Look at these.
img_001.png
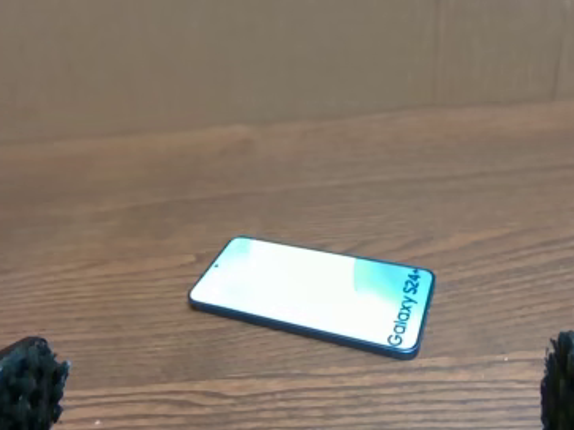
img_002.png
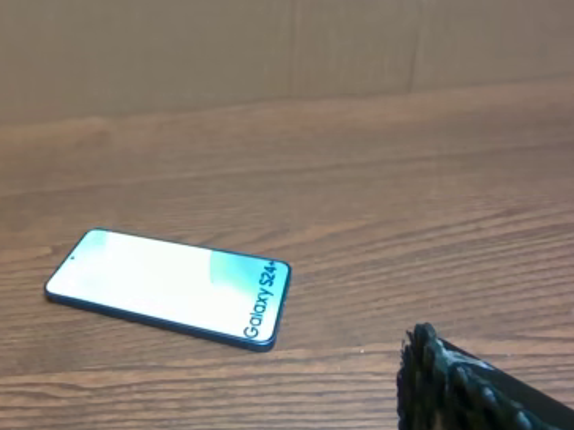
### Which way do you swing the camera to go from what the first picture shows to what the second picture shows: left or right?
right

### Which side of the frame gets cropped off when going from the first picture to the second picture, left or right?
left

